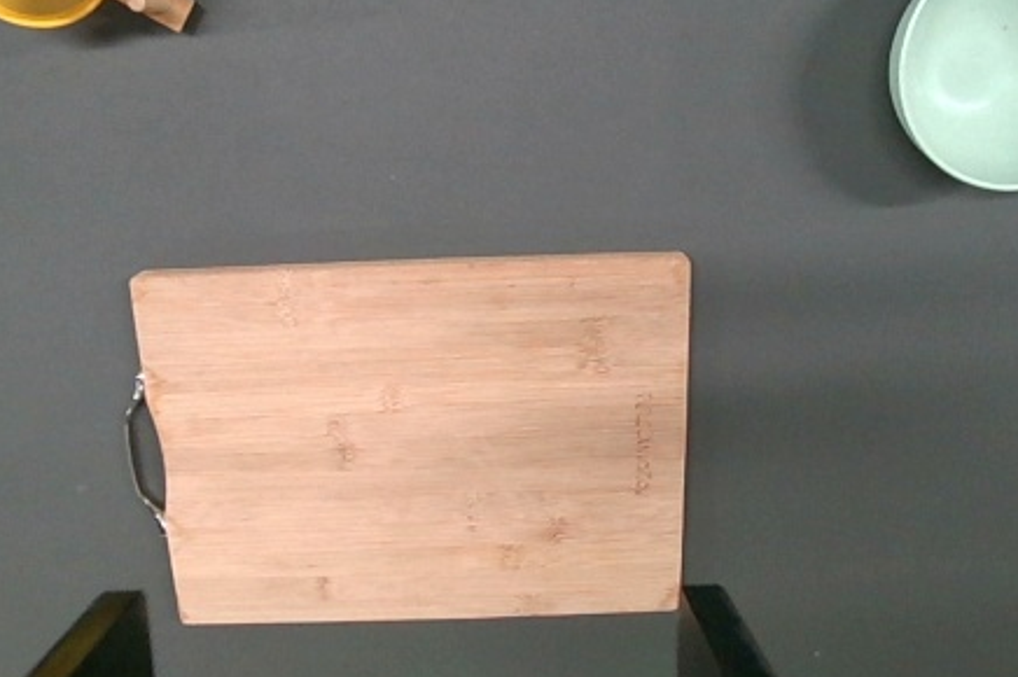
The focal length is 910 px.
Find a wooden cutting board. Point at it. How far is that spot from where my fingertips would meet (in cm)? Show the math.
Where the fingertips would meet: pixel (417, 646), depth: about 16.4 cm
Wooden cutting board: pixel (437, 435), depth: about 56.1 cm
Forward = object depth - fingertip depth = 56.1 - 16.4 = 39.7 cm
Right of the fingertips: about -1.2 cm
Down from the fingertips: about 1.9 cm
Straight-line distance = sqrt(forward^2 + right^2 + down^2) = sqrt(39.7^2 + (-1.2)^2 + 1.9^2) = 39.8 cm
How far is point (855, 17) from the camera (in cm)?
50.5
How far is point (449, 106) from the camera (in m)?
0.52
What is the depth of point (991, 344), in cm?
55.6
